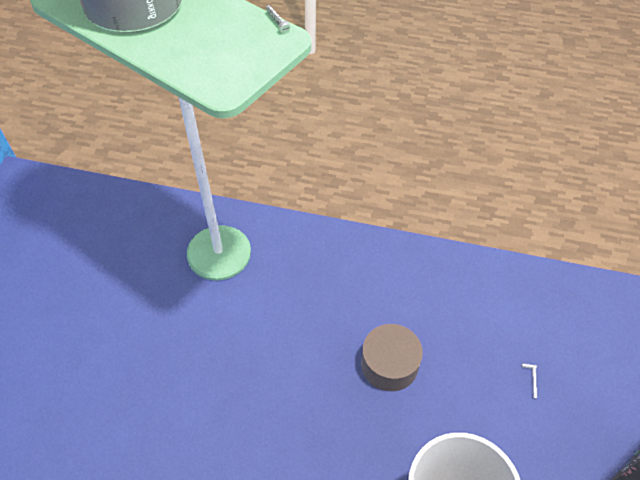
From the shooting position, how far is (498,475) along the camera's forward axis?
19.15 inches

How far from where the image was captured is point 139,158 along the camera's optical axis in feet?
5.41

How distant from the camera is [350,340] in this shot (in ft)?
2.04

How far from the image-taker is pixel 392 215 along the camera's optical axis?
1549 millimetres

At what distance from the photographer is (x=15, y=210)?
2.322 feet

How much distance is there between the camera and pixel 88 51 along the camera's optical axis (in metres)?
1.88

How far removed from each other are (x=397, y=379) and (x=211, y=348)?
0.17 m

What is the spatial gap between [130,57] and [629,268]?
1.33m

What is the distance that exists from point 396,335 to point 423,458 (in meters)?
0.13

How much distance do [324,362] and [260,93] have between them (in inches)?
11.33

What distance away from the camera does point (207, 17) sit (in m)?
0.44

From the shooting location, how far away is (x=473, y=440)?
482 mm

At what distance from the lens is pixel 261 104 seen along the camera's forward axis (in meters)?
1.76

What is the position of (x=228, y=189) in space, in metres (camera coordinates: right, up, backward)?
(-0.220, 0.121, -1.593)

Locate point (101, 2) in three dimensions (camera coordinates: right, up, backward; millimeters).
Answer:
(-135, 147, -410)

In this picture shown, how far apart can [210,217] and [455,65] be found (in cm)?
140.1

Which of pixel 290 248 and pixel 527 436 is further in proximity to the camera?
pixel 290 248

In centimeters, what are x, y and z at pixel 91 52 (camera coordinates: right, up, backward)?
(-64.7, 53.1, -187.8)

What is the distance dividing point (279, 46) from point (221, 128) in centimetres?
131.4

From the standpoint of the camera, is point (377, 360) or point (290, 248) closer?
point (377, 360)
